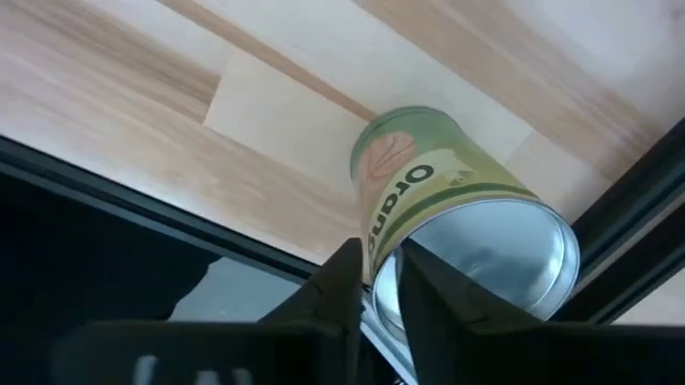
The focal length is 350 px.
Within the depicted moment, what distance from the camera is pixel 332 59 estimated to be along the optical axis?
17.3 cm

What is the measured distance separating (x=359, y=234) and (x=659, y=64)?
18.4cm

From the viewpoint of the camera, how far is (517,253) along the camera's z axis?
10.9 cm

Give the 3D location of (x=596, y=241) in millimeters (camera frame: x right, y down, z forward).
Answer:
(146, 27, 204)

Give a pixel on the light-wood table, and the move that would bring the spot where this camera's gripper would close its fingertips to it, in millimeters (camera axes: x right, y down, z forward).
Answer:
(161,96), offset (-109, -70, 71)

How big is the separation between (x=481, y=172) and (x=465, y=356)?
6.4 cm

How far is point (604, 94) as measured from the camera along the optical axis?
0.183 metres

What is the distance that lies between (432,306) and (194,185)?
173 millimetres

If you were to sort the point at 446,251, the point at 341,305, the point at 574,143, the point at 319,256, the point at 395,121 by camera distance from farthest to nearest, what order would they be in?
the point at 319,256 → the point at 574,143 → the point at 395,121 → the point at 446,251 → the point at 341,305

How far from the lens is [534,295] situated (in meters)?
0.113

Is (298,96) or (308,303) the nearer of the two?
(308,303)

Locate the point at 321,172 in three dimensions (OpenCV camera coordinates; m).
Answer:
(-0.016, -0.013, 0.202)

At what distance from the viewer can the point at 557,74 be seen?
0.177 metres

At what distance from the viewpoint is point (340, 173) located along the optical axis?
20.3 cm

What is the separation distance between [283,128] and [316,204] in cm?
5.0

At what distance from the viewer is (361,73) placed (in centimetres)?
17.6

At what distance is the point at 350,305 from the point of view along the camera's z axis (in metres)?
0.065

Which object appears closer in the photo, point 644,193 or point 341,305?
point 341,305

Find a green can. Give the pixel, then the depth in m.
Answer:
(450,203), 0.097 m
